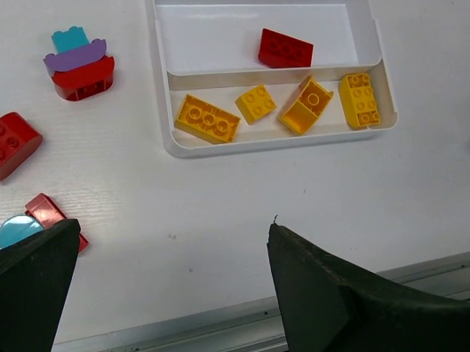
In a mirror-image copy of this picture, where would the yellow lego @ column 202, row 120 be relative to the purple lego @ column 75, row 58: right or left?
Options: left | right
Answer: left
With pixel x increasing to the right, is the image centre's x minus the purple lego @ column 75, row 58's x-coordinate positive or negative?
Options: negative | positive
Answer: positive
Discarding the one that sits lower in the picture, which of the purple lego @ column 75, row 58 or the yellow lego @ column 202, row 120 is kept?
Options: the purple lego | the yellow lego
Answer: the purple lego
